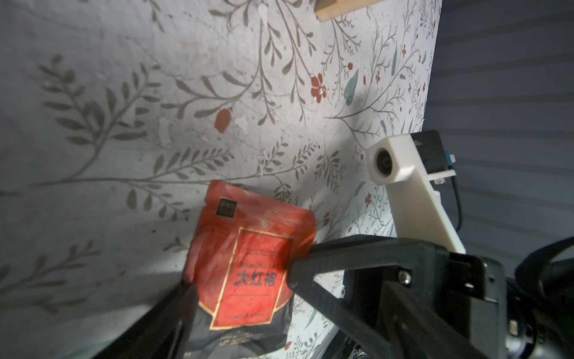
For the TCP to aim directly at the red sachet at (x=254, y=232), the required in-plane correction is 1.9 cm left and 0.8 cm up.
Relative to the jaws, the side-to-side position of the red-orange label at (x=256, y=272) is 1.9 cm left.
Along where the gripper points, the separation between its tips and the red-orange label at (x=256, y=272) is 2.4 cm.
